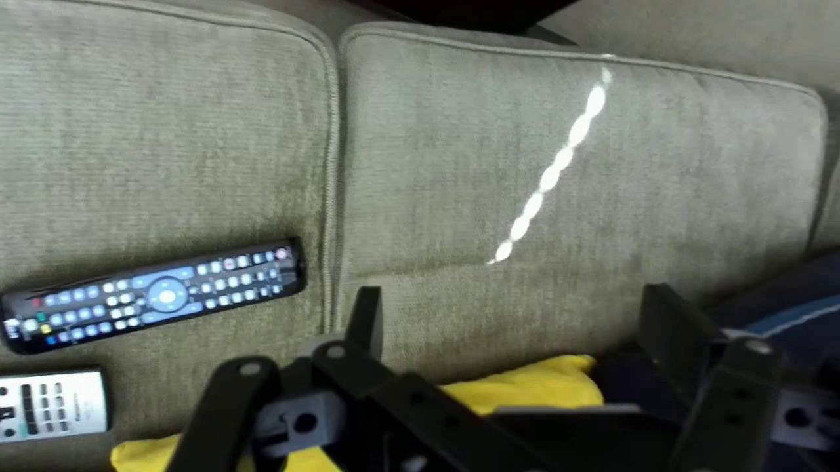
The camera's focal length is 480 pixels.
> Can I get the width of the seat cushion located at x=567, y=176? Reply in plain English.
Width-wise, the seat cushion located at x=567, y=176 comes in at 30.3 cm.
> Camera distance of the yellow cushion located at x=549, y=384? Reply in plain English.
Measured from the camera, the yellow cushion located at x=549, y=384 is 43.6 cm away.
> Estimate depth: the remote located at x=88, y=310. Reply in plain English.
Along the camera's viewing axis, the remote located at x=88, y=310 is 34.9 cm out.
